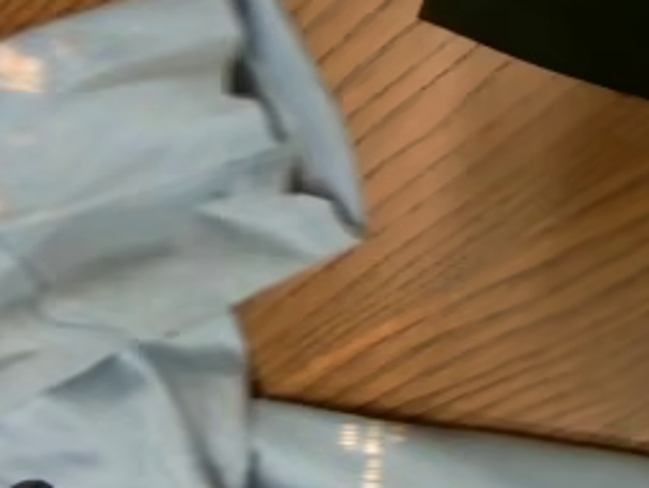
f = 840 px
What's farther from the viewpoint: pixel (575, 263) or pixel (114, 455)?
Pixel (114, 455)

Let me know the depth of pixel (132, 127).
Around 302 millimetres

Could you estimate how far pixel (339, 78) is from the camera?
Around 280 millimetres

